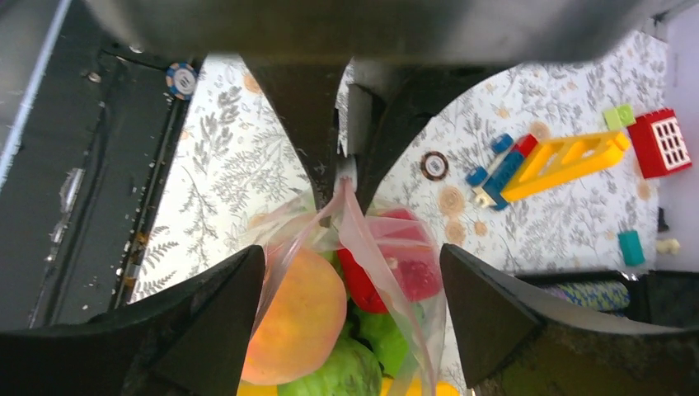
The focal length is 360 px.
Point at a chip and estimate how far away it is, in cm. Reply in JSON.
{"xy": [180, 76], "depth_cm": 39.4}
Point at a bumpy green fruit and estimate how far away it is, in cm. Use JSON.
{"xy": [348, 377], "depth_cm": 22.7}
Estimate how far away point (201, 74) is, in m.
0.402
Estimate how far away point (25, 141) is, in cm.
34.6
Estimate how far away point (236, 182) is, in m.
0.399
